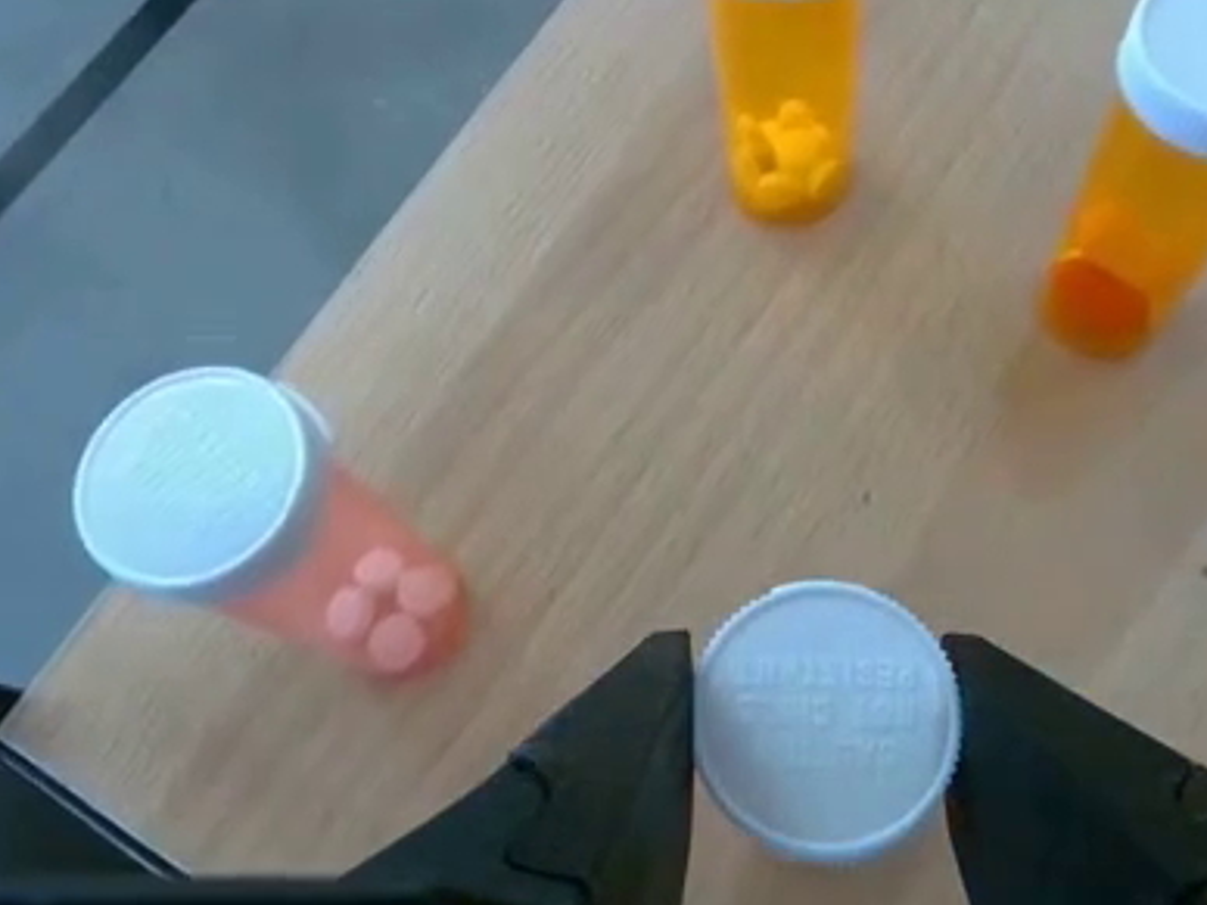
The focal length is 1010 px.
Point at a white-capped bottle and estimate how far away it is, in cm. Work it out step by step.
Pixel: (825, 723)
Endpoints: (829, 580), (829, 863)
Apparent size = 863 - 580 = 283 px
Physical size ≈ 2.5 cm
Distance = focal length × physical size / apparent size = 1010 × 2.5 / 283 = 8.9 cm
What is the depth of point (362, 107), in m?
1.34
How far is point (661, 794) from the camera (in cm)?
7.6
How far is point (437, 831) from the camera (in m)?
0.06
